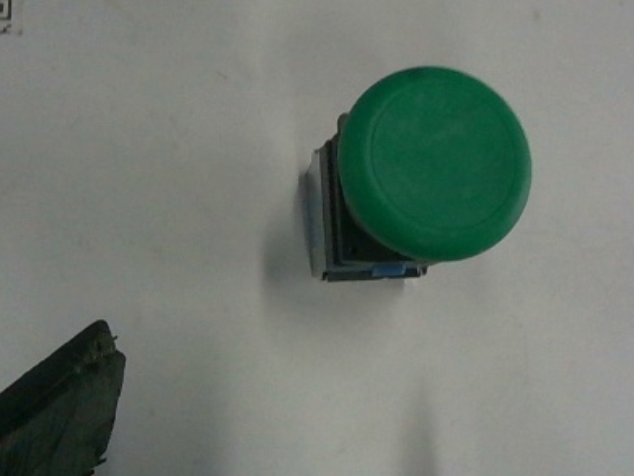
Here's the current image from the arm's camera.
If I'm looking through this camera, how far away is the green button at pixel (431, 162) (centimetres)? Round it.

12cm.

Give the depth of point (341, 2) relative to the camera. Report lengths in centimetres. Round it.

20cm.

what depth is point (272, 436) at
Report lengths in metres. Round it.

0.18m.

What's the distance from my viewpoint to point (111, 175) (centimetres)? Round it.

18cm.

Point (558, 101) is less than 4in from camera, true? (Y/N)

N.

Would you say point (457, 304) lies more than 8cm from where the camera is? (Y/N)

Y.

